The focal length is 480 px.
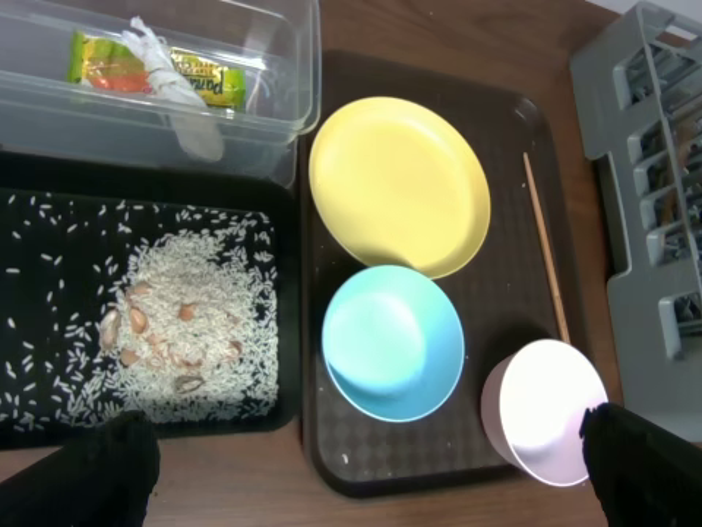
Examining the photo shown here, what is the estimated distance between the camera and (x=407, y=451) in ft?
1.274

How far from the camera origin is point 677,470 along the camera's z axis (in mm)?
67

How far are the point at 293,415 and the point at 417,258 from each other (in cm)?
18.1

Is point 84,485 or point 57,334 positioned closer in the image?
point 84,485

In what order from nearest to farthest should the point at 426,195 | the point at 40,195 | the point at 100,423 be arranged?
the point at 100,423
the point at 40,195
the point at 426,195

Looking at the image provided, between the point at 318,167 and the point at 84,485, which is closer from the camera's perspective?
the point at 84,485

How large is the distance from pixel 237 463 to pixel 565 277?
0.370m

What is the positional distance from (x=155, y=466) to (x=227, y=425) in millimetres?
266

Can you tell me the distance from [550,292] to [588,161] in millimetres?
195

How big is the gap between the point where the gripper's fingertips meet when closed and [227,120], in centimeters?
26.5

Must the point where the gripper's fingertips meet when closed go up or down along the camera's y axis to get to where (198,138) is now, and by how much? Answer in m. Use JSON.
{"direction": "up", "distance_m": 0.120}

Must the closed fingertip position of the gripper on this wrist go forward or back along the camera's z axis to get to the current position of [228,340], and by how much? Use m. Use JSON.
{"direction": "forward", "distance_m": 0.267}

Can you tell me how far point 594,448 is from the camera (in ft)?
0.301

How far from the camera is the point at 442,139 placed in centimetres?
48.1

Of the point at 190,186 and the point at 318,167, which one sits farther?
the point at 318,167

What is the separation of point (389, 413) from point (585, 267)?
0.995 ft

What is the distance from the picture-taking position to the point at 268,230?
0.401m

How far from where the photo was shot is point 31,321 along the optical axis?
0.324 meters

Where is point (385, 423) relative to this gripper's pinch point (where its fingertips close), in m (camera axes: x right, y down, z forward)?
(0.026, 0.097, 0.293)

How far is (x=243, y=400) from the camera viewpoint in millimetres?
356

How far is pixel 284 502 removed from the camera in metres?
0.349

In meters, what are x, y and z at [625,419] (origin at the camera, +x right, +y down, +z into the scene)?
(0.049, 0.028, 0.082)

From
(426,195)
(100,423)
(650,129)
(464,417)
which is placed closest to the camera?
(100,423)

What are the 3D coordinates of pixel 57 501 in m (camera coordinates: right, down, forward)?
(-0.041, 0.033, 0.067)

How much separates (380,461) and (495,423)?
0.100m

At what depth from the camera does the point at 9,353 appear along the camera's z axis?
31.5cm

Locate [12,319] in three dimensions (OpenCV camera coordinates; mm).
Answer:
(-225, 37, 321)
